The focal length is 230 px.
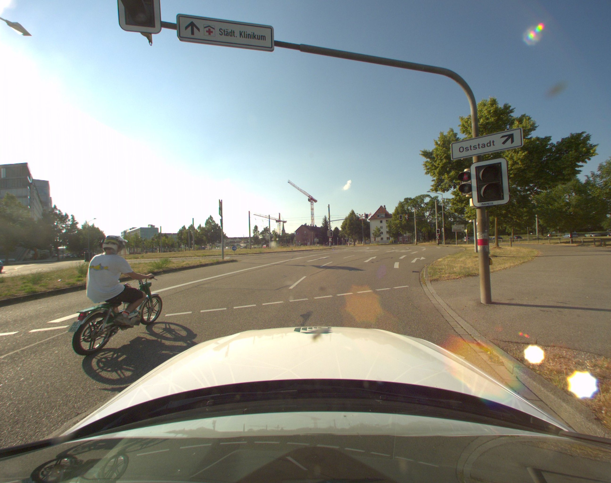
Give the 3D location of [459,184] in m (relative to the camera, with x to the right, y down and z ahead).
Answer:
(3.51, -1.29, 5.35)

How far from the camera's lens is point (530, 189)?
46.0 feet

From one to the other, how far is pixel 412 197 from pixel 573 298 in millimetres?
66632

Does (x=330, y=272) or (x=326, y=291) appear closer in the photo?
(x=326, y=291)

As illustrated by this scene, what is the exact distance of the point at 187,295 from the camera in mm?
6822

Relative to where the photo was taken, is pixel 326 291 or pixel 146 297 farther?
pixel 326 291

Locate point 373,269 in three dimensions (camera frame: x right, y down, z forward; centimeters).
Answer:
(331, 150, 1196)

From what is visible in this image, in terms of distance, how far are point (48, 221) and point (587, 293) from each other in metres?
78.4

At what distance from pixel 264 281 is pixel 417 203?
61739 mm

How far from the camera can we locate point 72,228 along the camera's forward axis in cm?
5405

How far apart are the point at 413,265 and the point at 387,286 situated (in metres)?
6.46

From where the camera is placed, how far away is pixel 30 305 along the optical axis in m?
6.05

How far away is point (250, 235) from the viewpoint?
166 ft

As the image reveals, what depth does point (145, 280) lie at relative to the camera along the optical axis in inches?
151

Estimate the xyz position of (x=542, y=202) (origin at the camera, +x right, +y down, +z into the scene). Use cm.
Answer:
(2904, -464, 2857)

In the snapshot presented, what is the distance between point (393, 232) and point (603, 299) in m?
70.8

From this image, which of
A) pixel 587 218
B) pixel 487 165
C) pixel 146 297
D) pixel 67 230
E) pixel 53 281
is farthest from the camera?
pixel 67 230

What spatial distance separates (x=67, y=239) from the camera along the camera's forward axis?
169 feet

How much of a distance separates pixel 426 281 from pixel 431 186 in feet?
30.6

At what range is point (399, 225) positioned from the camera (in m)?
57.6

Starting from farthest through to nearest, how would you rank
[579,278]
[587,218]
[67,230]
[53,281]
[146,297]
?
1. [67,230]
2. [587,218]
3. [53,281]
4. [579,278]
5. [146,297]

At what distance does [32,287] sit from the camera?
7.46m

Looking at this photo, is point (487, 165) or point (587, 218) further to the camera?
point (587, 218)
